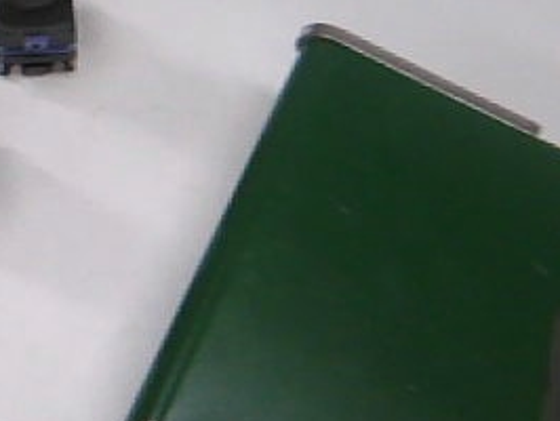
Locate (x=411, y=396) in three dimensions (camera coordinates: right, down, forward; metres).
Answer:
(0.037, 0.053, 0.301)

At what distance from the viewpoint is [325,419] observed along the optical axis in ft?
0.963

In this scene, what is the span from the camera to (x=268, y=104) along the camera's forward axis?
1.288 feet

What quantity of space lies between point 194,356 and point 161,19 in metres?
0.156

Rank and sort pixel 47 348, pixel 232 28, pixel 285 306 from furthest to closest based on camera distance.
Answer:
pixel 232 28, pixel 47 348, pixel 285 306

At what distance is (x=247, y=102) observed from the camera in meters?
0.391

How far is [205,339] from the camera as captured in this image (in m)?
0.293

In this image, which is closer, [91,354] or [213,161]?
[91,354]

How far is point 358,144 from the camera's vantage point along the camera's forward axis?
0.320 meters

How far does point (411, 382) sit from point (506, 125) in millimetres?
88

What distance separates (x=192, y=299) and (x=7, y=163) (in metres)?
0.107

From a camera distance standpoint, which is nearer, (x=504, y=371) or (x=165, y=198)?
(x=504, y=371)

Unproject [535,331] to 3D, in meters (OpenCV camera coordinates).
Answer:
(0.076, 0.036, 0.313)

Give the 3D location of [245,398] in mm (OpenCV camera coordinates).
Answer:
(-10, 52, 291)

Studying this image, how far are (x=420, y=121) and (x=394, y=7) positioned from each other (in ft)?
0.341

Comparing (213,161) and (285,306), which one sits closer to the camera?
(285,306)

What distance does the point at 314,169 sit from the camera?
1.032 ft

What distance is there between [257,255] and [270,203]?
0.055 ft

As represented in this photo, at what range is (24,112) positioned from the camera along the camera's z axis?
37.4 cm

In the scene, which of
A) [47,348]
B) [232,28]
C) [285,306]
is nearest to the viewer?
[285,306]

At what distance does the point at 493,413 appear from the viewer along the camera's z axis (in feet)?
0.997

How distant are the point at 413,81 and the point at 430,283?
0.214 ft

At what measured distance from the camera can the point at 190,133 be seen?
0.383m
